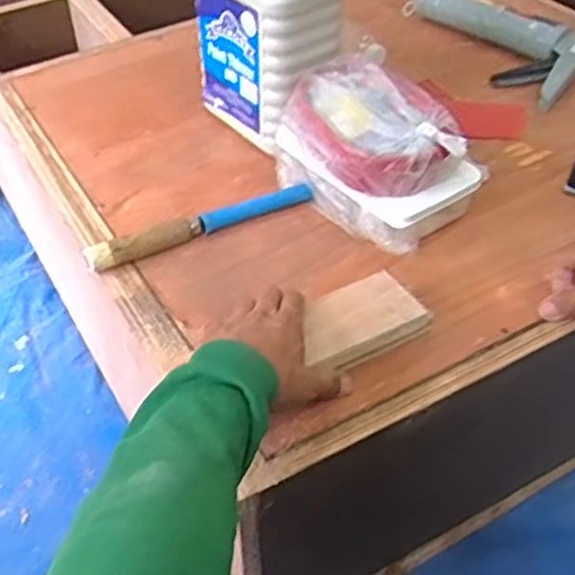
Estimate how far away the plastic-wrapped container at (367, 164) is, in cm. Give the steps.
Edge pixels: (297, 82), (460, 216)
Physical size ≈ 23.0 cm
Size in pixels = sqrt((460 - 297)^2 + (216 - 82)^2) = 211 px
Focal length ≈ 720 px
Distance = focal length * physical size / size in pixels = 720 * 23.0 / 211 = 78.5 cm
